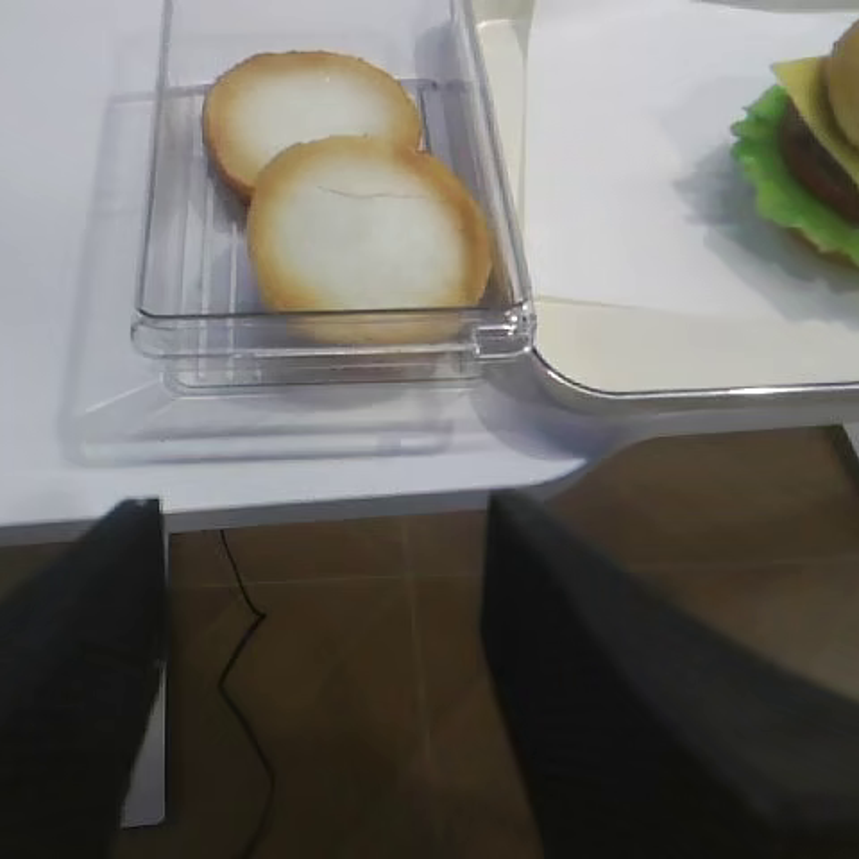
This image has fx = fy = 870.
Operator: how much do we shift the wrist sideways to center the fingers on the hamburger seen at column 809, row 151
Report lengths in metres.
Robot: 0.195 m to the right
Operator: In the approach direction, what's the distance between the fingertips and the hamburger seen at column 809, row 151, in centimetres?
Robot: 25.3 cm
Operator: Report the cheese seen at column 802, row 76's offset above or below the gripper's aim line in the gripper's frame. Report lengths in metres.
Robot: 0.058 m up
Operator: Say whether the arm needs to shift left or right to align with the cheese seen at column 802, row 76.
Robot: right
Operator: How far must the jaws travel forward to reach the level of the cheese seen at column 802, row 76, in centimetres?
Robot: 26.4 cm
